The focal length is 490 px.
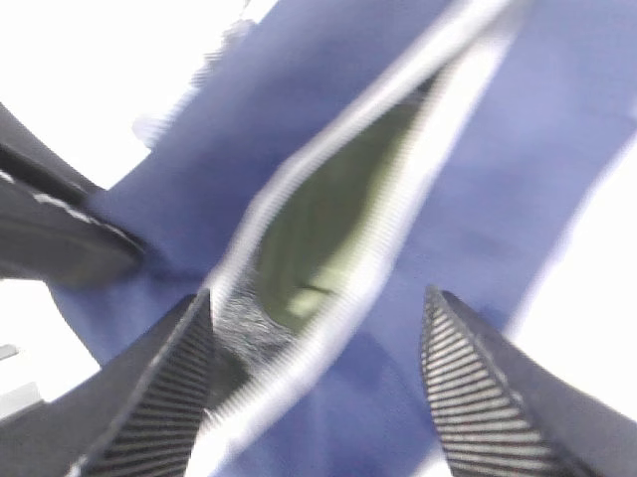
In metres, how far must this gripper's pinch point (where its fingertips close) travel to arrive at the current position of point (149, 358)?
0.045

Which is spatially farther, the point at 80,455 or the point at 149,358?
the point at 149,358

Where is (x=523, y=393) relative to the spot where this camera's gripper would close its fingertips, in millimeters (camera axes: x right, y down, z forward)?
(32, 1, -45)

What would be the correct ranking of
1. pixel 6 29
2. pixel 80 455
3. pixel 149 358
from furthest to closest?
pixel 6 29 > pixel 149 358 > pixel 80 455

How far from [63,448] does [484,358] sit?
0.066 metres

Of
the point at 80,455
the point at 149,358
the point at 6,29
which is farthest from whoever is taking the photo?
the point at 6,29

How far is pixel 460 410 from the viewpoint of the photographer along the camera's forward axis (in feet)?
0.314

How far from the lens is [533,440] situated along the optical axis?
2.56 inches

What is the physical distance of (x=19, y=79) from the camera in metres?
0.342

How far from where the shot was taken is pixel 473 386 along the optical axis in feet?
0.291

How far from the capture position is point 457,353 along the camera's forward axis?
97 mm

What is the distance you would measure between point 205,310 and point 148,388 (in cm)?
3.3

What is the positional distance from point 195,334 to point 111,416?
34 mm

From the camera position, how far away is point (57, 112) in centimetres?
33.6

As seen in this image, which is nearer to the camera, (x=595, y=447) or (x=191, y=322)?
(x=595, y=447)

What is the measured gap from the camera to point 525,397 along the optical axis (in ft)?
0.244

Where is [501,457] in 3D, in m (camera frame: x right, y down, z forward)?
(0.028, 0.037, 0.076)

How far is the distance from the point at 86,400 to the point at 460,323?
68 millimetres

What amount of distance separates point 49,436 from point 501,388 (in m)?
0.065

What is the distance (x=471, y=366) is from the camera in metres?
0.090

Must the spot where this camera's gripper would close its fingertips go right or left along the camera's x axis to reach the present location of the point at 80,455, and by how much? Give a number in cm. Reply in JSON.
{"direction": "left", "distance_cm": 2.8}

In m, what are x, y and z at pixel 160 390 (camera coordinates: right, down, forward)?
(-0.028, 0.029, 0.085)

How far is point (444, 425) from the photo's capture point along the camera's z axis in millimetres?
104

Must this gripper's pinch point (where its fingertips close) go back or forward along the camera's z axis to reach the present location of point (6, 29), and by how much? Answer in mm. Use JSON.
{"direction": "forward", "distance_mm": 229}

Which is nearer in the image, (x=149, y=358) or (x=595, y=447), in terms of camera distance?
(x=595, y=447)

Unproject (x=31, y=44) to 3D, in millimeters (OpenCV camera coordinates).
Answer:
(-205, -125, 349)
